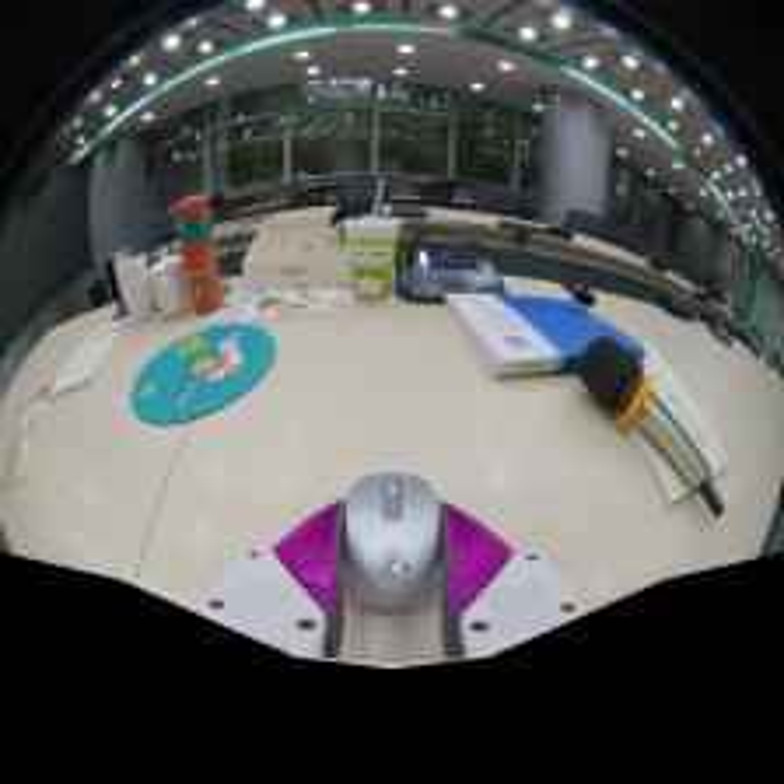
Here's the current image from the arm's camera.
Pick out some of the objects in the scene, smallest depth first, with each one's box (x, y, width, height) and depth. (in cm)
teal round mouse pad: [133, 326, 143, 98]; 33.6 cm
blue and white book: [444, 294, 200, 80]; 37.4 cm
red bottle: [175, 196, 49, 119]; 37.5 cm
green and white cup: [343, 217, 59, 84]; 40.8 cm
white mug: [147, 256, 42, 62]; 40.9 cm
colorful sticker sheet: [214, 287, 122, 35]; 49.5 cm
black conference phone: [396, 242, 112, 59]; 51.3 cm
beige box: [245, 214, 105, 76]; 55.2 cm

